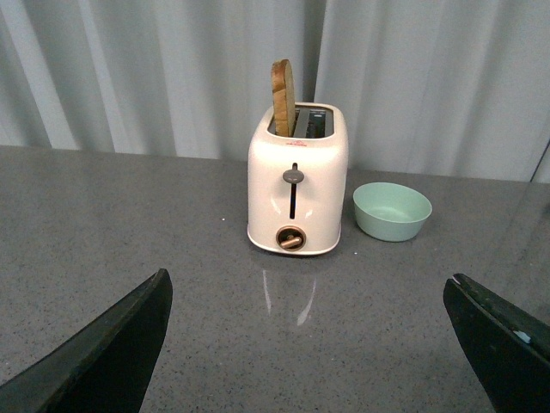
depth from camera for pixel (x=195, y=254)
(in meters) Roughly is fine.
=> 0.49
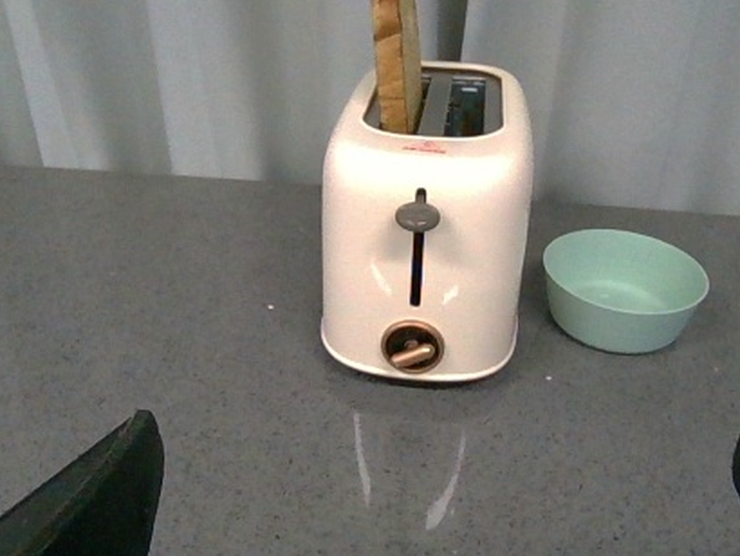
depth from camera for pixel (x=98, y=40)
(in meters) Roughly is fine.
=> 0.73
